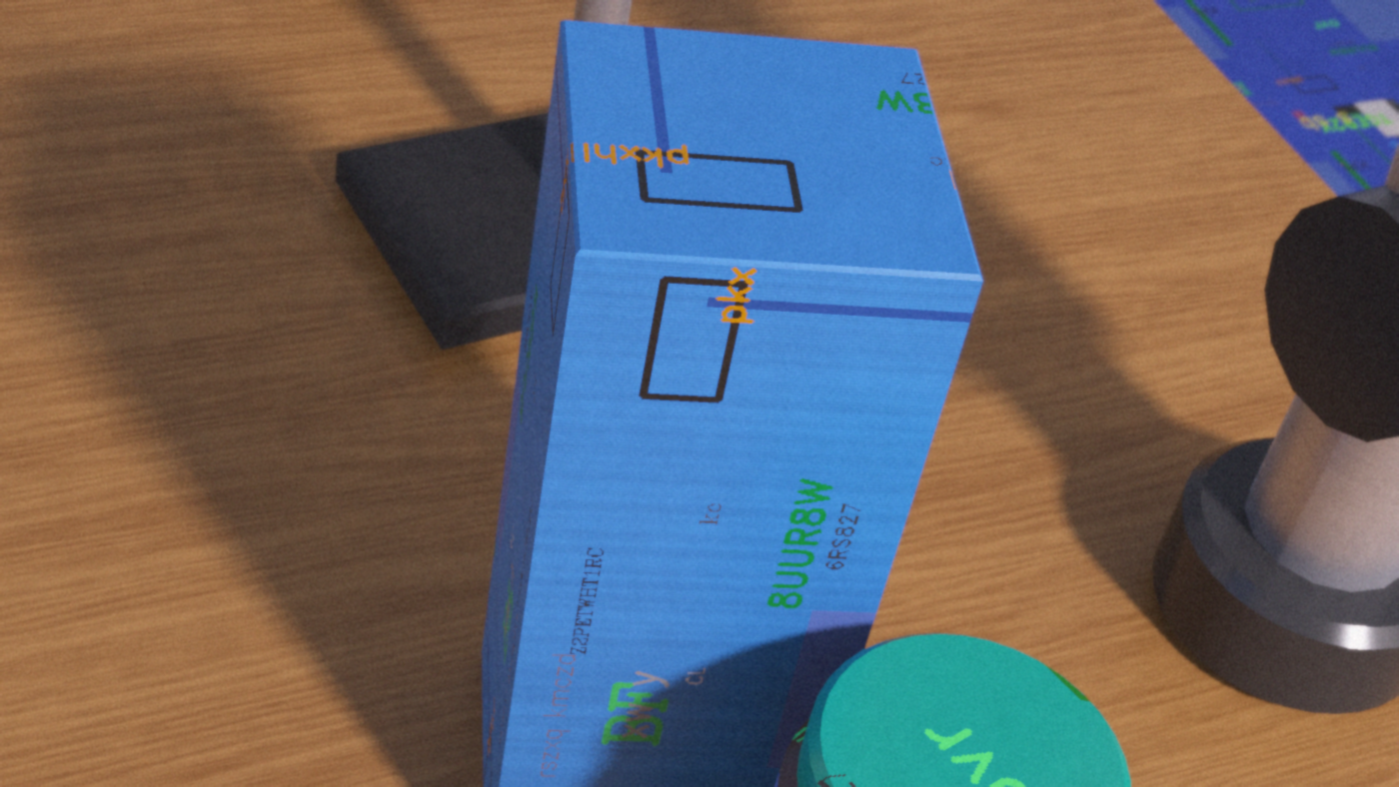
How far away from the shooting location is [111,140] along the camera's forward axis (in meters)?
0.649

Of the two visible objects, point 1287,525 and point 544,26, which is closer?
point 1287,525

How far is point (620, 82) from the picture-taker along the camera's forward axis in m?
0.380

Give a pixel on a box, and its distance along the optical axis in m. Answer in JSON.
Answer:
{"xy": [713, 398], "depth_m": 0.368}

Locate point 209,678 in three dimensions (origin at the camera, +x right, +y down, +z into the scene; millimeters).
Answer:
(-120, 70, 502)

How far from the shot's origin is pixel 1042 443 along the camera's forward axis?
0.612 m

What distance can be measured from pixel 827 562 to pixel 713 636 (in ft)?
0.099

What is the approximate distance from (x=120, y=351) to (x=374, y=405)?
0.242ft

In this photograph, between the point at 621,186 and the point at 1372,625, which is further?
the point at 1372,625

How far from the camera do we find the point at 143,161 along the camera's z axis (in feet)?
2.113

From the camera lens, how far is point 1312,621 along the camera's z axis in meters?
0.526

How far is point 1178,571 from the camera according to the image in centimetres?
55.3

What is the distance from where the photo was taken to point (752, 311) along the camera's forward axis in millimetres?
354

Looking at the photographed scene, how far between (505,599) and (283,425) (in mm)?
141

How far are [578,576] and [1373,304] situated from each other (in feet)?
0.669

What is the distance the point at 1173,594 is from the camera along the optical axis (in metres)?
0.556

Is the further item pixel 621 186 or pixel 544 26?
pixel 544 26

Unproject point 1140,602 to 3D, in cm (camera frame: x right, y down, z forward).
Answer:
(12.3, 5.8, 57.0)
